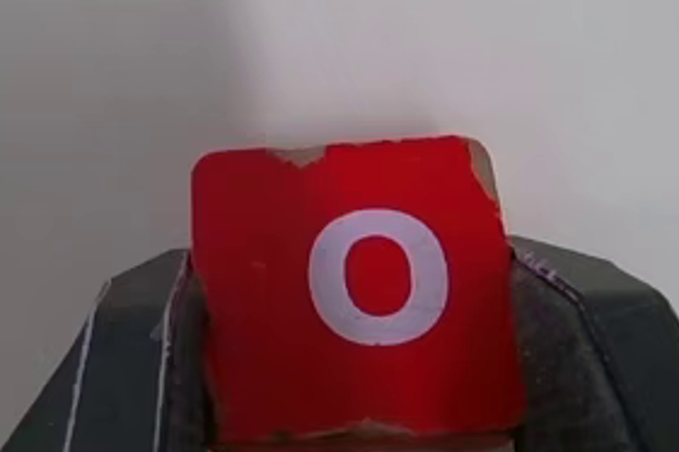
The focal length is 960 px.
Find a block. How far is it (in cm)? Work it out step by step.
Pixel: (356, 288)
Edge pixels: (344, 145), (363, 427)
Span in pixels = sqrt((363 - 344)**2 + (427 - 145)**2) = 283 px
Physical span ~ 2.9 cm
Distance = focal length * physical span / span in pixels = 960 * 2.9 / 283 = 9.8 cm
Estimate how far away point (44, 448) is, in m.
0.07
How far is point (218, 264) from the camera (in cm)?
9.7
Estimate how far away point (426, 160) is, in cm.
9.9
